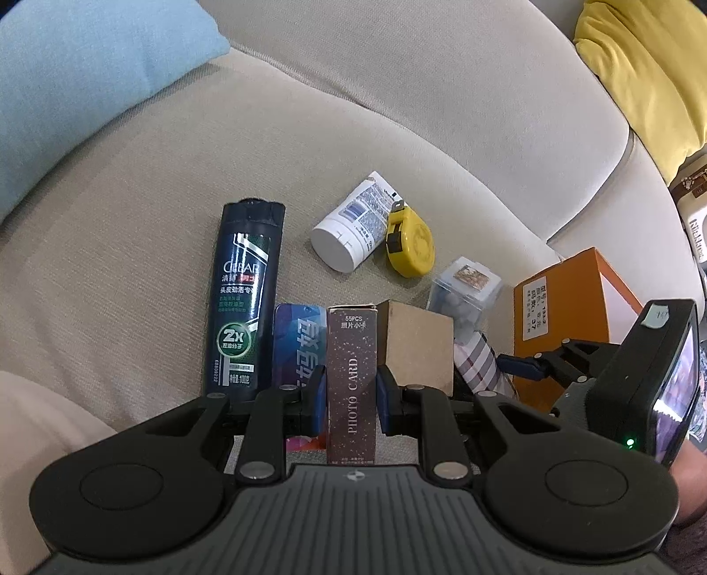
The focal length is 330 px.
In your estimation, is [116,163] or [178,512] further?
[116,163]

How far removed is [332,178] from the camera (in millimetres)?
279

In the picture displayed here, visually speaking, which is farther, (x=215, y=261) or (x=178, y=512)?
(x=215, y=261)

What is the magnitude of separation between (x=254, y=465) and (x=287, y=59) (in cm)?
45.4

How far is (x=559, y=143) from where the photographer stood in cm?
42.0

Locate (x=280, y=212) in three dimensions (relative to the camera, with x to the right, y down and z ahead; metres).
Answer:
(-0.053, -0.053, 0.207)

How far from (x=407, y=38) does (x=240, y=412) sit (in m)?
0.466

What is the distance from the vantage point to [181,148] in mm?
213

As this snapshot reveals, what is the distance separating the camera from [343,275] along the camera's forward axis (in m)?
0.246

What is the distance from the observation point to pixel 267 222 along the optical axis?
197 millimetres

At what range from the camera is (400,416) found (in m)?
0.097

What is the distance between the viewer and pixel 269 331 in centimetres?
18.5

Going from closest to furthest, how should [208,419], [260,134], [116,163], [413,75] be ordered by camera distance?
[208,419]
[116,163]
[260,134]
[413,75]

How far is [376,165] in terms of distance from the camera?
316mm

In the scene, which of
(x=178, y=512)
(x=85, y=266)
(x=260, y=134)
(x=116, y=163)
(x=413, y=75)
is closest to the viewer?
(x=178, y=512)

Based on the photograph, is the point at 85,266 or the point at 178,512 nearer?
the point at 178,512

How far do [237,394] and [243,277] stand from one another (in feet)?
0.216

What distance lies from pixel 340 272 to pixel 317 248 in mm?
25

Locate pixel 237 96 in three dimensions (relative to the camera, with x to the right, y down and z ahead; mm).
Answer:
(-120, -190, 260)

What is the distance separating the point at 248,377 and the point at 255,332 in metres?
0.025

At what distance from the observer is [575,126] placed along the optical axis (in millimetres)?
396

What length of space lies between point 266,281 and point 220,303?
3.0 centimetres

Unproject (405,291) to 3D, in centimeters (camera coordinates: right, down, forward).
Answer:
(3.7, -0.2, 27.1)
